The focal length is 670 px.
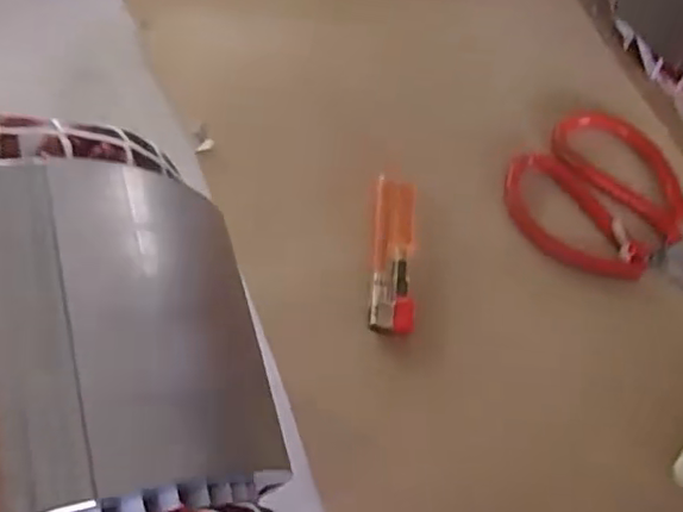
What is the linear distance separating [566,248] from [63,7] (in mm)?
319

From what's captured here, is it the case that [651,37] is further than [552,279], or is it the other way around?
[651,37]

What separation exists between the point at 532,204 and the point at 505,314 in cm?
6.6

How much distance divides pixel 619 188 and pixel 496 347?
11.4 cm

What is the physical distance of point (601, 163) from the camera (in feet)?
1.201

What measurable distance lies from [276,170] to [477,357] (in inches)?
5.68

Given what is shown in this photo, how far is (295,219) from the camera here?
14.04 inches

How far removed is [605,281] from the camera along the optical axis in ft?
1.116

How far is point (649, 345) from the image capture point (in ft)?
1.039

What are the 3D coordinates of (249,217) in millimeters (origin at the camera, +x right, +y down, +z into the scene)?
(-49, -21, 358)

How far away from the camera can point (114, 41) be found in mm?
394

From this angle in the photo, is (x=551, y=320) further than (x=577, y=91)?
No

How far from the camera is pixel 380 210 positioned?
1.164ft

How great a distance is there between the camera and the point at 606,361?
31.7 cm

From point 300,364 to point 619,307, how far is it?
0.519 ft

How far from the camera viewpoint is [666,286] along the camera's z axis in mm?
335

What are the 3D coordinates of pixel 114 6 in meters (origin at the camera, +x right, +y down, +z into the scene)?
(-0.134, -0.148, 0.399)

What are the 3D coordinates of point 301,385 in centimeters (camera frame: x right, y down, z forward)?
(-1.9, 6.2, 32.6)

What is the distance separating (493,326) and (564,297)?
0.040 m

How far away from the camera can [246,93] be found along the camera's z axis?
377mm
